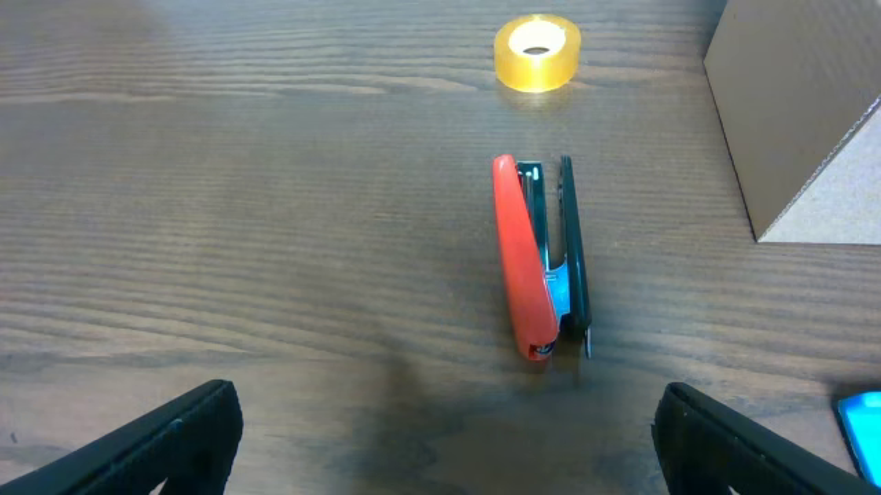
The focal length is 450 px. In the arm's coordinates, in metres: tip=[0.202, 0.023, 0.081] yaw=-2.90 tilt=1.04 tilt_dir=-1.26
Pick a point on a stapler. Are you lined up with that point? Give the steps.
Stapler: pixel (548, 304)
Where the gripper would land if it went straight down: (468, 464)
Gap right in the image ≈ 0.034 m
Gap up in the image ≈ 0.054 m
Image right, in the arm's axes = (cos(yaw), sin(yaw)) = (cos(-2.90), sin(-2.90)) = (-0.971, -0.239)
Image up, in the arm's axes = (-sin(yaw), cos(yaw)) = (0.239, -0.971)
Move = gap right * image right + gap up * image up = 0.034 * (-0.971, -0.239) + 0.054 * (0.239, -0.971) = (-0.020, -0.061) m
Target = tip + move = (0.202, 0.023) + (-0.020, -0.061) = (0.182, -0.038) m
Distance to move = sqrt((-0.020)^2 + (-0.061)^2) = 0.064 m
Lined up (within 0.02 m)? 0.064 >= 0.02, so no
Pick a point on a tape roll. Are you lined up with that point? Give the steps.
Tape roll: pixel (540, 39)
Where the gripper would land if it went straight down: (468, 464)
Gap right in the image ≈ 0.051 m
Gap up in the image ≈ 0.236 m
Image right, in the arm's axes = (cos(yaw), sin(yaw)) = (cos(-2.90), sin(-2.90)) = (-0.971, -0.239)
Image up, in the arm's axes = (-sin(yaw), cos(yaw)) = (0.239, -0.971)
Move = gap right * image right + gap up * image up = 0.051 * (-0.971, -0.239) + 0.236 * (0.239, -0.971) = (0.007, -0.241) m
Target = tip + move = (0.202, 0.023) + (0.007, -0.241) = (0.209, -0.218) m
Distance to move = sqrt(0.007^2 + (-0.241)^2) = 0.241 m
Lined up (within 0.02 m)? 0.241 >= 0.02, so no
